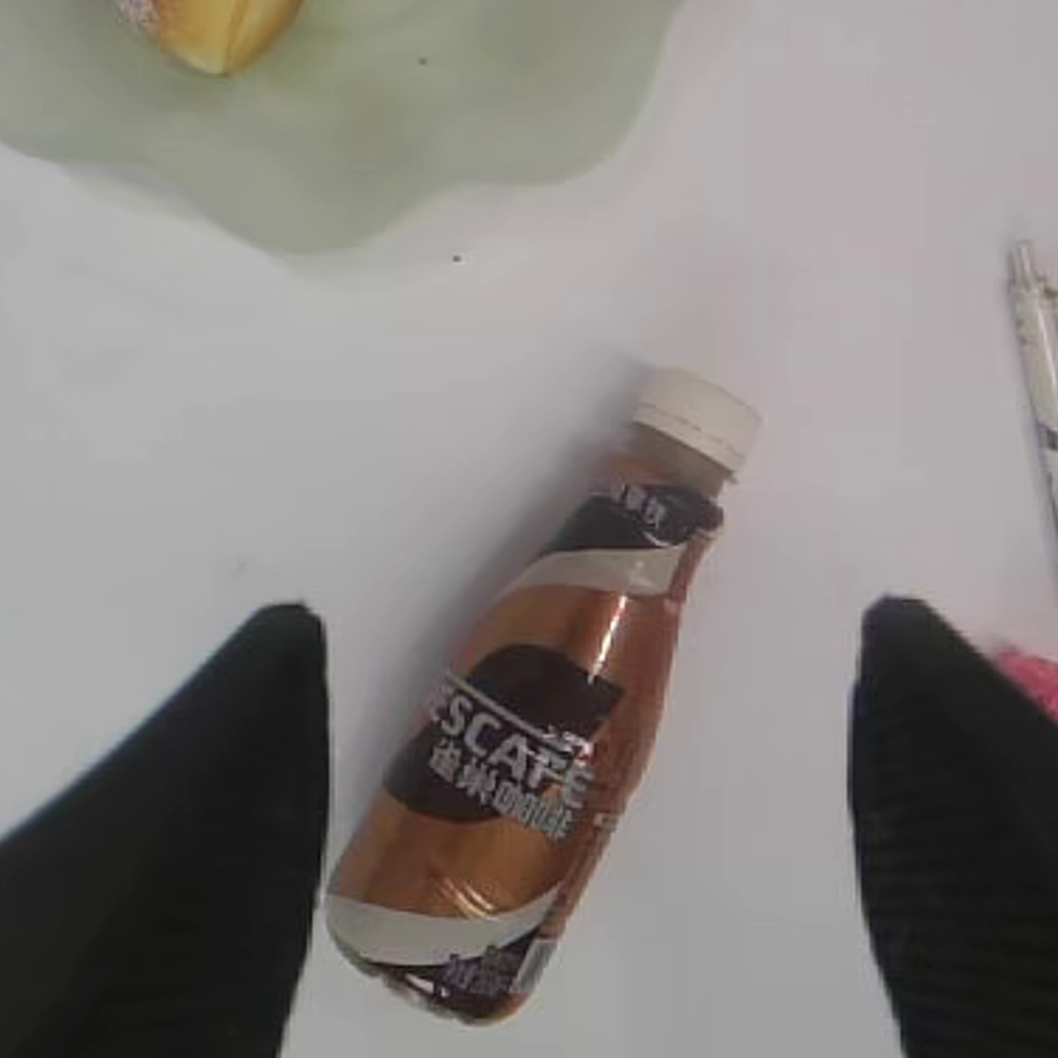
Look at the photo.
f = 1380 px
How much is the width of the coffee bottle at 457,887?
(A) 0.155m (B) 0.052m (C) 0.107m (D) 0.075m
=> B
